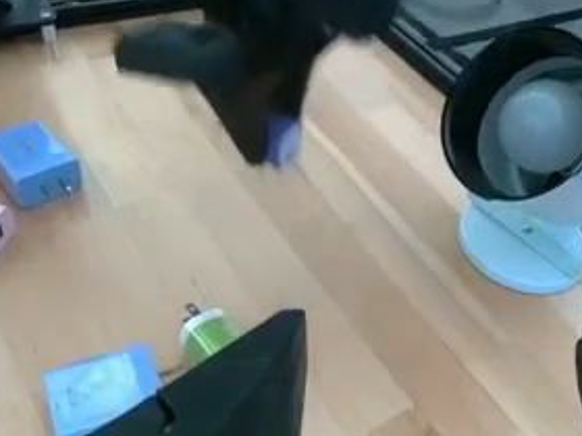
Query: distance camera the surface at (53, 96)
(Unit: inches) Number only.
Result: 23.3
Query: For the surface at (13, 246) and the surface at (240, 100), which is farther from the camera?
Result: surface at (13, 246)
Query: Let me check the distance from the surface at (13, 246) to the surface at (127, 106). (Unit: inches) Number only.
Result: 6.7
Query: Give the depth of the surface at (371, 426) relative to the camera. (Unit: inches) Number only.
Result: 15.5
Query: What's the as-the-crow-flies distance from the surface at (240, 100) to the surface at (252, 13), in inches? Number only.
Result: 2.1
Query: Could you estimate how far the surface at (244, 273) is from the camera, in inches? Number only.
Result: 18.6
